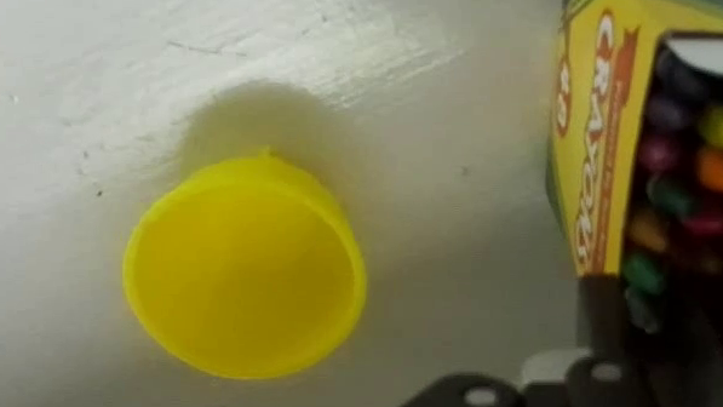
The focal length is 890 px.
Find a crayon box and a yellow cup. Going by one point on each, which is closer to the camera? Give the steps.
Crayon box: at (601, 127), depth ≈ 19.1 cm
Yellow cup: at (246, 270), depth ≈ 25.4 cm
Compare the depths: 19.1 < 25.4
Closer to the camera: crayon box
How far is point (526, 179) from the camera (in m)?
0.263
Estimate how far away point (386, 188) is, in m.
0.259
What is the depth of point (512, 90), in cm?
24.9
